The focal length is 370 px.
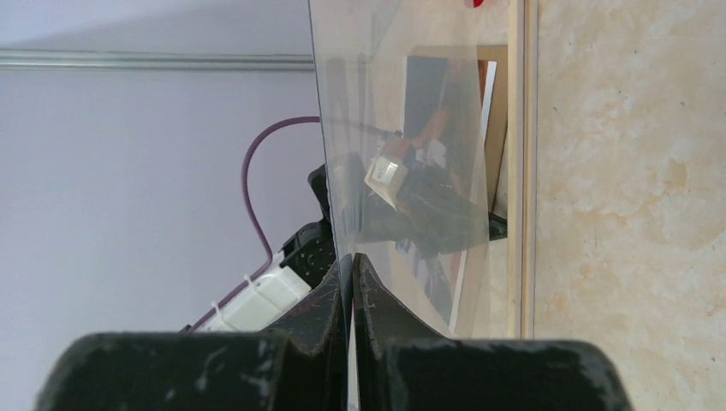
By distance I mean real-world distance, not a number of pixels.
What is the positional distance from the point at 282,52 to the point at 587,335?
865mm

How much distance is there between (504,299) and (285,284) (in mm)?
268

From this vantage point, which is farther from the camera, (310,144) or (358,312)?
(310,144)

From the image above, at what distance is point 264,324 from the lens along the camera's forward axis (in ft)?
1.522

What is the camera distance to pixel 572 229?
0.337 metres

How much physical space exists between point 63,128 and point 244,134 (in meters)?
0.387

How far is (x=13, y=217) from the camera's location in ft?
2.539

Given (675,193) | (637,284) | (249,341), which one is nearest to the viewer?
(249,341)

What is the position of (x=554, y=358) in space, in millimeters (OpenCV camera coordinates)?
(17, 13, 32)

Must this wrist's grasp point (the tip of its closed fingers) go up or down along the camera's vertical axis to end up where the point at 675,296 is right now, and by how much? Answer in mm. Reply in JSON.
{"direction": "down", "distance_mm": 41}

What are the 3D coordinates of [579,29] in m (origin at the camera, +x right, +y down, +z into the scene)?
(0.185, -0.153, 0.314)

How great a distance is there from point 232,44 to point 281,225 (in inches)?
17.25

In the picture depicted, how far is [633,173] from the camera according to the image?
0.276 metres

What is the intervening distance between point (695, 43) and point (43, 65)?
1.114 meters

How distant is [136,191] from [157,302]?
255 millimetres

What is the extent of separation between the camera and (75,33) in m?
0.800

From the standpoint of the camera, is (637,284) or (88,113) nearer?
(637,284)

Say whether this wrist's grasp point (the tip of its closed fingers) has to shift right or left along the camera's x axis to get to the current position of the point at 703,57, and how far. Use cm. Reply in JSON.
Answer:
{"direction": "right", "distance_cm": 21.5}

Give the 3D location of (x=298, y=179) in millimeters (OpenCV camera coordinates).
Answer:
(-162, -71, 922)

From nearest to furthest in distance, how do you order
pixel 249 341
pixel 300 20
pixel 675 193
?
1. pixel 249 341
2. pixel 675 193
3. pixel 300 20

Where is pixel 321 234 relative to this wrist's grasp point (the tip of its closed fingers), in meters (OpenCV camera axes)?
(-0.048, 0.012, 0.312)

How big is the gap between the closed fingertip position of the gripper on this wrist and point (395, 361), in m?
0.115

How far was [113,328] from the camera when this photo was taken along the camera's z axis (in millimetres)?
793

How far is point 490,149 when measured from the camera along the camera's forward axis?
44.8 centimetres

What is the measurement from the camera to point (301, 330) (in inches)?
2.92

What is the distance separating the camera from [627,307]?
28.9 cm

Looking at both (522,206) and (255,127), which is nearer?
(522,206)
